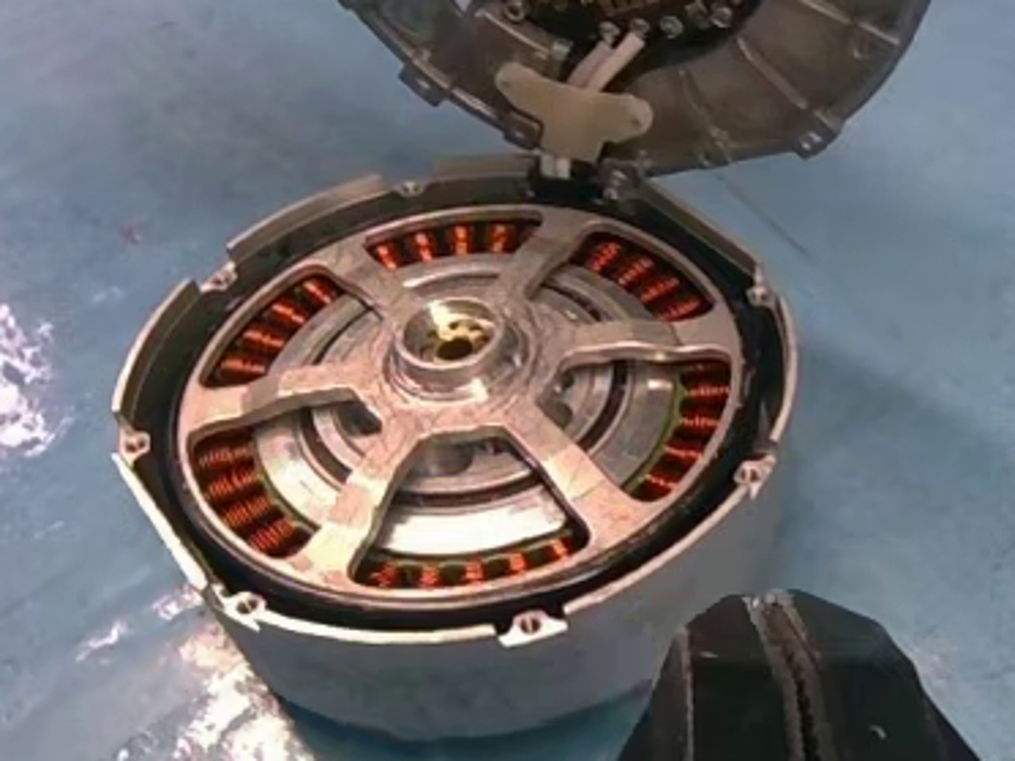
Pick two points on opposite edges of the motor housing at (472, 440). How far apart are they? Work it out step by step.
Actual span ≈ 9.2 cm
Opposite edges: (214, 613), (748, 257)
Apparent span = √((748 - 214)² + (613 - 257)²) = 642 px
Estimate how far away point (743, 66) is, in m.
0.15
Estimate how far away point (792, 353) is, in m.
0.15
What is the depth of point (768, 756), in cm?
7.3
